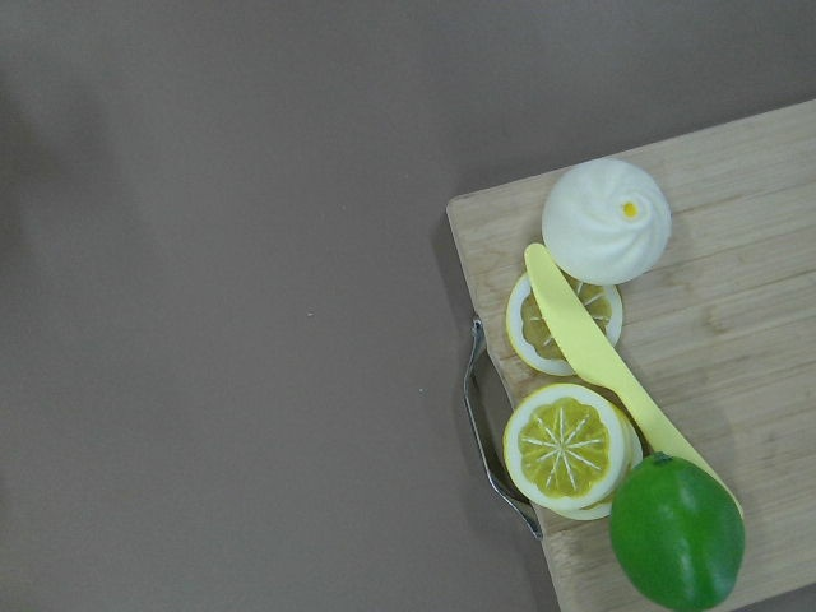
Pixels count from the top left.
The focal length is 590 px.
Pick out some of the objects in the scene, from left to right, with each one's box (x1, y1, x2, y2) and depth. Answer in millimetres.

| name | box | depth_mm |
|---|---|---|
| wooden cutting board | [448, 101, 816, 612] | 300 |
| lemon slice | [504, 384, 630, 511] | 277 |
| lemon slice | [505, 273, 622, 376] | 291 |
| yellow plastic knife | [524, 244, 743, 515] | 286 |
| white steamed bun | [542, 159, 671, 286] | 260 |
| lemon slice | [556, 419, 643, 520] | 284 |
| green lime | [609, 453, 745, 612] | 248 |

